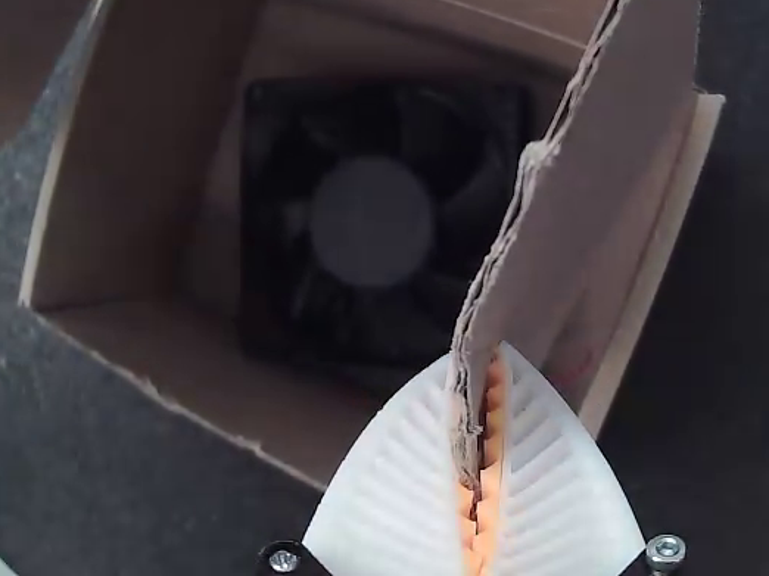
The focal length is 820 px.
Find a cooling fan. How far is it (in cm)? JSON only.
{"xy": [370, 215], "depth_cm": 25.1}
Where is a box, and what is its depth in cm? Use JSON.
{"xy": [146, 150], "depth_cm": 25.2}
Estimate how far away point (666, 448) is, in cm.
26.3
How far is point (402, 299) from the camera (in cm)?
25.2
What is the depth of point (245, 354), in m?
0.27
